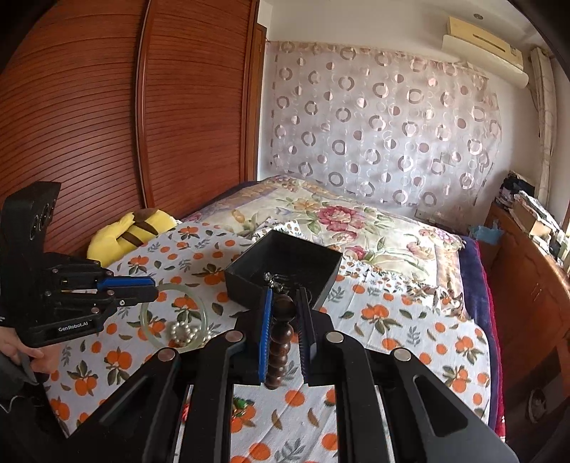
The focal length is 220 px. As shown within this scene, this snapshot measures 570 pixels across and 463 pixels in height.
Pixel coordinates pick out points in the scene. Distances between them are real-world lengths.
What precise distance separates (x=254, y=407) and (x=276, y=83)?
2.444 metres

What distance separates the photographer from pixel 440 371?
200 millimetres

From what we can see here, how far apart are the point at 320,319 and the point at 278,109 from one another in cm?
234.8

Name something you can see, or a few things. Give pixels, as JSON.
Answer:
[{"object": "dark brown round-bead wooden bracelet", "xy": [281, 342]}]

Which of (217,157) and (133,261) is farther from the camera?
(217,157)

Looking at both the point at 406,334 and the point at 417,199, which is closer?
the point at 406,334

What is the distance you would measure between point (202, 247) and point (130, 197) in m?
0.660

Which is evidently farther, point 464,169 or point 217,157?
point 464,169

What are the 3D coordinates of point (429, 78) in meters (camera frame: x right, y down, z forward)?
(1.240, -1.378, 1.171)

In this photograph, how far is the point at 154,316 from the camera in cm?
26.5

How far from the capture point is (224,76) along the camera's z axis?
3.021ft

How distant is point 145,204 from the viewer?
2.734ft

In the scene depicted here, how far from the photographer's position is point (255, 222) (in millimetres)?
1015

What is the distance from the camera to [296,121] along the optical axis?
1.974m

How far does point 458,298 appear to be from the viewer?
0.633m

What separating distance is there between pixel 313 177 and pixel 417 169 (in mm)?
1046

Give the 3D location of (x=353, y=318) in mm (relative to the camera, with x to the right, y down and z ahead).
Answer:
(100, 112, 290)

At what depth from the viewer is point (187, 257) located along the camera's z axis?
1.263 ft
